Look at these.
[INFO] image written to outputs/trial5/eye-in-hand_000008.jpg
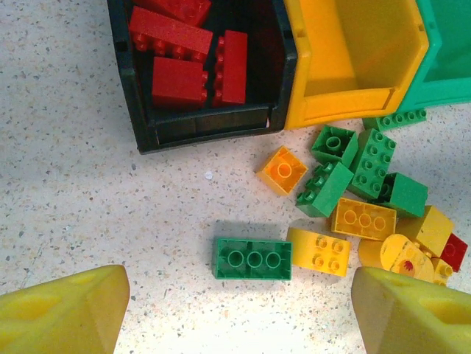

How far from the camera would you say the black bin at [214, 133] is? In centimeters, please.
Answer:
The black bin at [214, 133] appears at a camera distance of 22.8cm.
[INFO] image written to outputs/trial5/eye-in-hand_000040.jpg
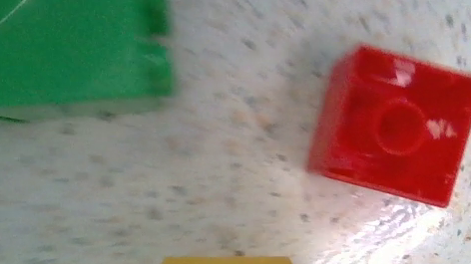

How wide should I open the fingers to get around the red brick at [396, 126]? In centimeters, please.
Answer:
The red brick at [396, 126] measures 3.5cm across.
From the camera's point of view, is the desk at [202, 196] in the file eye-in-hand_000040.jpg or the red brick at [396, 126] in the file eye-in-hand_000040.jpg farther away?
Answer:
From the camera's viewpoint, the farther of the red brick at [396, 126] in the file eye-in-hand_000040.jpg and the desk at [202, 196] in the file eye-in-hand_000040.jpg is the desk.
